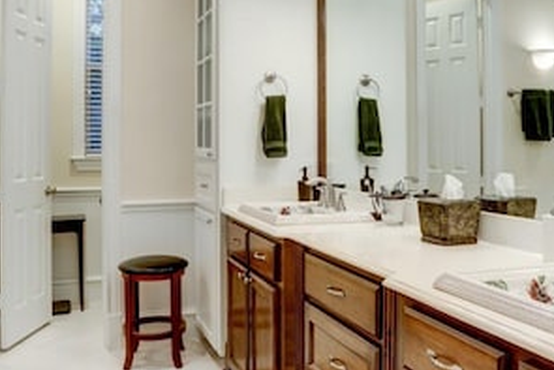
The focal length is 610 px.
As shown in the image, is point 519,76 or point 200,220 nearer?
point 519,76

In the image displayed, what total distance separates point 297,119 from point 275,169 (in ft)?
0.99

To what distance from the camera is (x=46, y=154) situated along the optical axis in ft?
13.4

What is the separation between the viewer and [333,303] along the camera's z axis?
1.95 meters

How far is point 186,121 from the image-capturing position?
374cm

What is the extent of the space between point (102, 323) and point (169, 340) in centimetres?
66

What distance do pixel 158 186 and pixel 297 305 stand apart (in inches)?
69.0

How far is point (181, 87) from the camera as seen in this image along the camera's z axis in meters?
3.73

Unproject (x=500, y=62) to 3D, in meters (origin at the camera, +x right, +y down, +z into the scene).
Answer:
(0.74, -0.41, 1.96)

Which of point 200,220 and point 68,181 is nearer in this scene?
point 200,220

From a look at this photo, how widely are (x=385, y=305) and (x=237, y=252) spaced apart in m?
1.30

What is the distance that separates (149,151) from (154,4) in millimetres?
892

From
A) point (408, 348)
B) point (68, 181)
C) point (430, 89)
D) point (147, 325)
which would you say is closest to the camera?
point (408, 348)

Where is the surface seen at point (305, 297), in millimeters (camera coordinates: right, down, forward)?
(102, 393, 2167)

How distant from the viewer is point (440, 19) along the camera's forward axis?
2230mm

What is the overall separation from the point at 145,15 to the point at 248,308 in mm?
1949

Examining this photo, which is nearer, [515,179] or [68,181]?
[515,179]

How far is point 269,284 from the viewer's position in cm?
243

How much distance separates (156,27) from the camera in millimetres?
3653

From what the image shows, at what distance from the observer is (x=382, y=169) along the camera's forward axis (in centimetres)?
273

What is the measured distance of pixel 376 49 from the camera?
274 cm

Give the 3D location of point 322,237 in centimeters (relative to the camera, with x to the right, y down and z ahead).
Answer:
(17, 19, 221)

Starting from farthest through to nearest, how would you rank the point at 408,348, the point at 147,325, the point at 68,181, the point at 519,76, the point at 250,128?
the point at 68,181 > the point at 147,325 > the point at 250,128 > the point at 519,76 > the point at 408,348
